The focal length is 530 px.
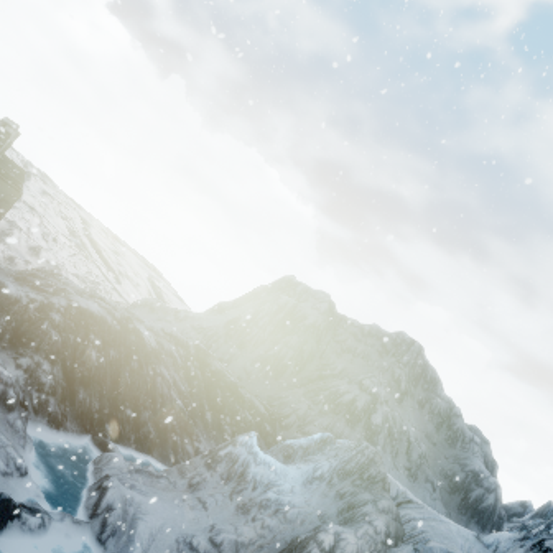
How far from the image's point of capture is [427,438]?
36.6 meters

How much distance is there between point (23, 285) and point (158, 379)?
6.80 meters

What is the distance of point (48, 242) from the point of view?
3476 centimetres

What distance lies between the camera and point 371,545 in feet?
39.3

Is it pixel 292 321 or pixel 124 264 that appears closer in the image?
pixel 292 321

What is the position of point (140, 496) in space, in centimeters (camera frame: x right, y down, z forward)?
(-316, 495, 1220)

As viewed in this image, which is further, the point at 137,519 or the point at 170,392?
the point at 170,392

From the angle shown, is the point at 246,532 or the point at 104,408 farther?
the point at 104,408

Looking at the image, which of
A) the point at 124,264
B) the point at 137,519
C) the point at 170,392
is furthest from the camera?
the point at 124,264

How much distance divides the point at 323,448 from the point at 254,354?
62.3 feet

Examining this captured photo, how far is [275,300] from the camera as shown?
3775cm

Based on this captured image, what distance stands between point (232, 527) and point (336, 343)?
2584 centimetres

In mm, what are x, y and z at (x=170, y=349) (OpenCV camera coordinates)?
(-4956, 3289, 23994)

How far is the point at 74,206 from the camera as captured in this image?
57.3 m

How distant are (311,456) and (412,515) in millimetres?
3122

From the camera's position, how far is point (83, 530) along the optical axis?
1036cm

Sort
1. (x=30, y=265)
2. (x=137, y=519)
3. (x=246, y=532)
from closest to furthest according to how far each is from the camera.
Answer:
(x=137, y=519) < (x=246, y=532) < (x=30, y=265)

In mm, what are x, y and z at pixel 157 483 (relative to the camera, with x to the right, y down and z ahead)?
(-3015, 5017, 13204)

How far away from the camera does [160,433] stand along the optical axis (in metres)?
18.7

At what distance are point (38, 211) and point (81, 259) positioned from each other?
5812mm

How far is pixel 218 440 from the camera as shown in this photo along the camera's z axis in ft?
76.2

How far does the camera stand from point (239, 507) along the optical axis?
1302 centimetres

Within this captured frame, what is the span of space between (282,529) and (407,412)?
25280 mm
